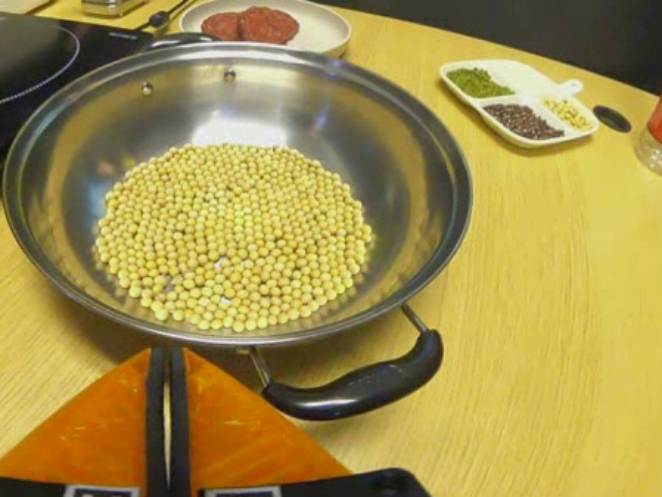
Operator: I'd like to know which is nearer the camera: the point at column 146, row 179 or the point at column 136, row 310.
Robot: the point at column 136, row 310
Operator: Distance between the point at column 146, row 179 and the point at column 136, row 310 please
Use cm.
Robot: 11.8 centimeters
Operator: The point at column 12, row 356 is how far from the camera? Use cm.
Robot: 21.4 centimeters
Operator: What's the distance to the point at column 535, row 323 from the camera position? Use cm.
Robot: 30.1 centimeters
